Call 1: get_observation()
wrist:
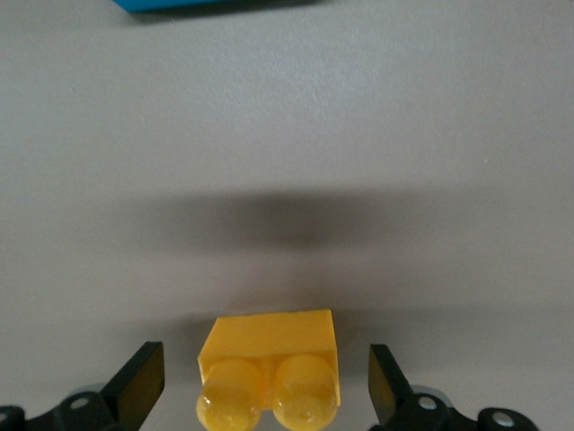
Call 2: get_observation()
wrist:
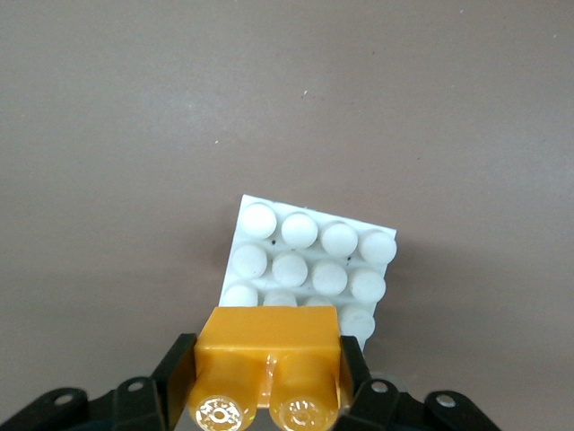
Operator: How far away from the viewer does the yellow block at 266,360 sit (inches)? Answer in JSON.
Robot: {"answer_in": 5.5}
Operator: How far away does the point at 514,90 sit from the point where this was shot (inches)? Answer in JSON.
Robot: {"answer_in": 10.9}
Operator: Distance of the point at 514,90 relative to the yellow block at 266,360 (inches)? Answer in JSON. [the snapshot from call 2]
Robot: {"answer_in": 11.2}
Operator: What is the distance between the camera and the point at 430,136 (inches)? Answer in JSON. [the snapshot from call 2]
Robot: {"answer_in": 10.9}
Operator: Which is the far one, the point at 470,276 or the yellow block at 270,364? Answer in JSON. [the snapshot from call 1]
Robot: {"answer": "point at 470,276"}
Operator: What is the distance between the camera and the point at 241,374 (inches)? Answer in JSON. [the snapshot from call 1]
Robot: {"answer_in": 5.8}
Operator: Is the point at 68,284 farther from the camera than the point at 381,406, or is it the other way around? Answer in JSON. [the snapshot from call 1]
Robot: {"answer": "point at 68,284"}
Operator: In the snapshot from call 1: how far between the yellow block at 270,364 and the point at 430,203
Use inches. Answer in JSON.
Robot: {"answer_in": 4.2}
